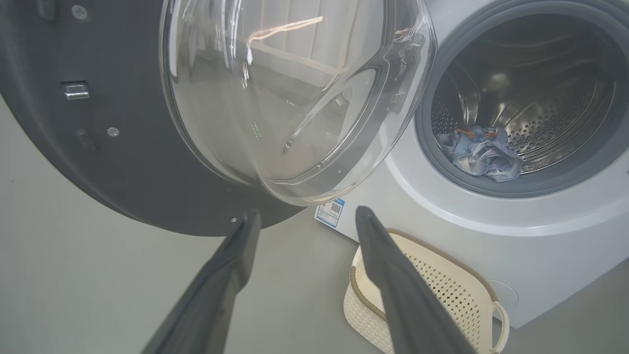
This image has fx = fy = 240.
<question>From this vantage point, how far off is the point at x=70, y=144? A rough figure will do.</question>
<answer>approximately 6 inches</answer>
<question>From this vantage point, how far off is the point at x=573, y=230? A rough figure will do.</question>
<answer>approximately 16 inches</answer>
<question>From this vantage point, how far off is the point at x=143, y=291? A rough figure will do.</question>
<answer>approximately 18 inches</answer>
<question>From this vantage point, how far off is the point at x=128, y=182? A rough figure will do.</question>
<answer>approximately 7 inches</answer>
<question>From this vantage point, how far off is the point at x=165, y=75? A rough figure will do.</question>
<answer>approximately 6 inches</answer>
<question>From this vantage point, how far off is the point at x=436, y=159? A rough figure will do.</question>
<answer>approximately 19 inches</answer>
